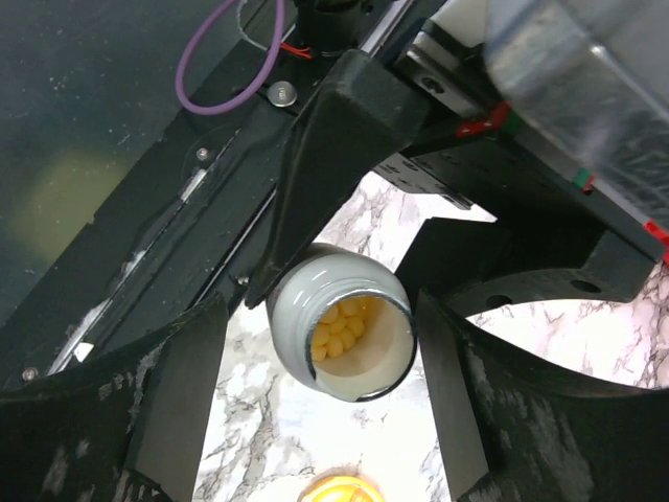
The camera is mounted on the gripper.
Less than 30 cm from the camera: is that where pixel [271, 75] is? Return a boolean. false
Less than 20 cm from the camera: is that where pixel [77, 250] is? Return a boolean. false
Less than 90 cm from the camera: is that where pixel [168, 120] is? Return a boolean. true
Less than 20 cm from the camera: is that where pixel [140, 369] is? Return a boolean. true
Less than 13 cm from the camera: is that where pixel [102, 404] is? Return a boolean. true
Less than 15 cm from the camera: is that where pixel [375, 91] is? Return a boolean. true
Please report the distance between the lens and pixel [604, 187]. Roughly is fine. 10 cm
Pixel [77, 250] is how far from pixel [271, 75]? Roughly is fine. 25 cm
